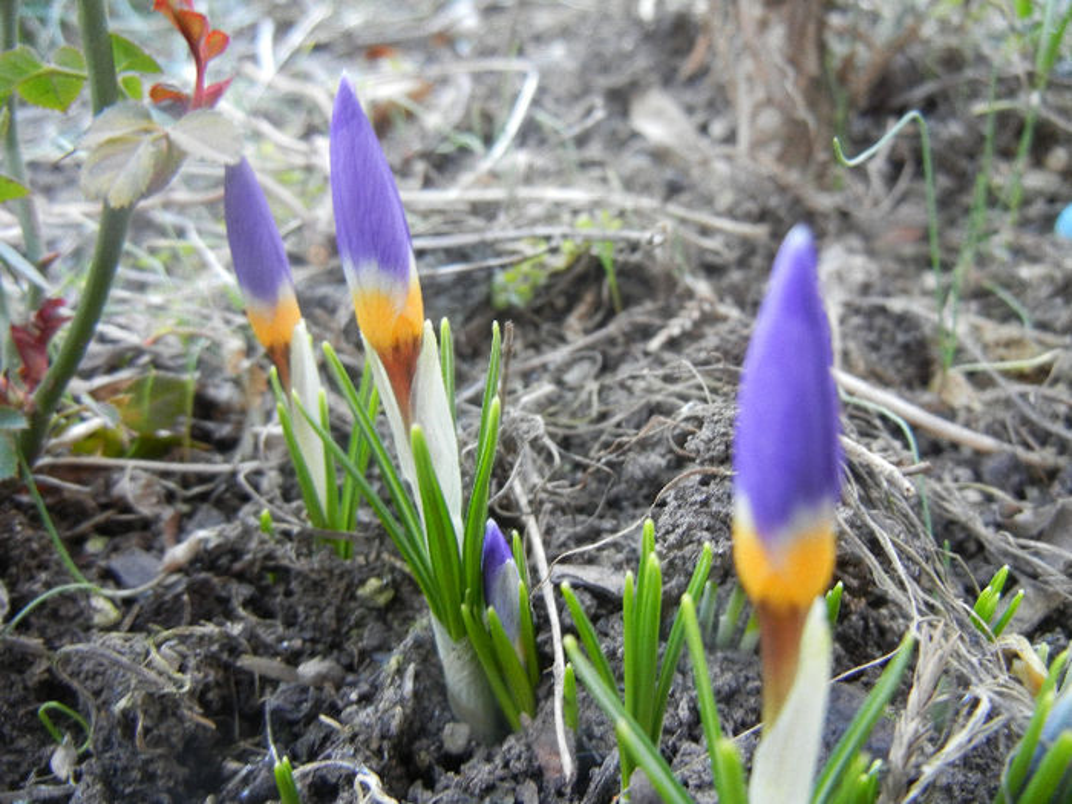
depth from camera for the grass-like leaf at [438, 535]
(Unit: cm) 22.0 cm.
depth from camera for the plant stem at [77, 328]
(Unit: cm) 25.3 cm.
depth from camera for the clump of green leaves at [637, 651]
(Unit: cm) 20.1 cm.
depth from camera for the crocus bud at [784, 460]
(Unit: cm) 17.2 cm.
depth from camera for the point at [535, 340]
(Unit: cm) 33.8 cm.
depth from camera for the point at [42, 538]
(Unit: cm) 27.3 cm.
